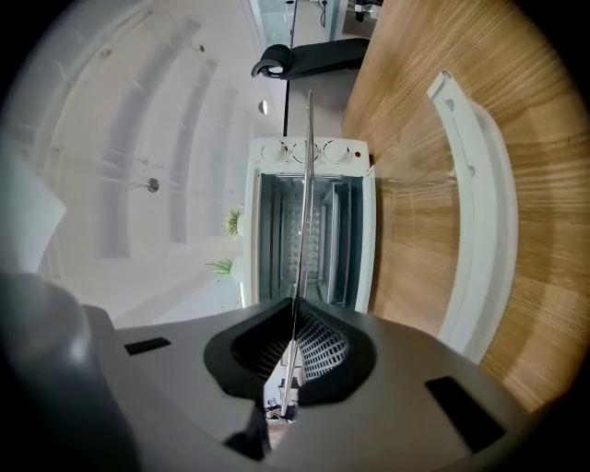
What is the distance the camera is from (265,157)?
256mm

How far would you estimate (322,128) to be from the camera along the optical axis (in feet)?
1.652

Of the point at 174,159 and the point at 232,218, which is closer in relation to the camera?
the point at 232,218

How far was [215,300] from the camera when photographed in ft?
12.688

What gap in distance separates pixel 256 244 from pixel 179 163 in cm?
377.2

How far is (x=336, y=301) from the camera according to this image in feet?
1.081

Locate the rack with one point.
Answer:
[304,185]

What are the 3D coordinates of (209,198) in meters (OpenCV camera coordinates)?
(-2.514, -0.970, 3.653)

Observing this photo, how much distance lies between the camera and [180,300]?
3.721 feet

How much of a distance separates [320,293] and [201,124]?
15.674ft

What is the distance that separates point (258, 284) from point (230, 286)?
5250 mm

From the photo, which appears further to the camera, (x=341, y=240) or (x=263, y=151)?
(x=341, y=240)

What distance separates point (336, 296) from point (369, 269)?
132mm

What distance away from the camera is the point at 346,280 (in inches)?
12.68

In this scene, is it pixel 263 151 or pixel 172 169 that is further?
pixel 172 169

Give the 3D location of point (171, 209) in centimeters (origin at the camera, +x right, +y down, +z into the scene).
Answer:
(-272.8, -48.4, 243.8)

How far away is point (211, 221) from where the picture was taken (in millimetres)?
3789

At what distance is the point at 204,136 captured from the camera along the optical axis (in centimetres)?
305.5
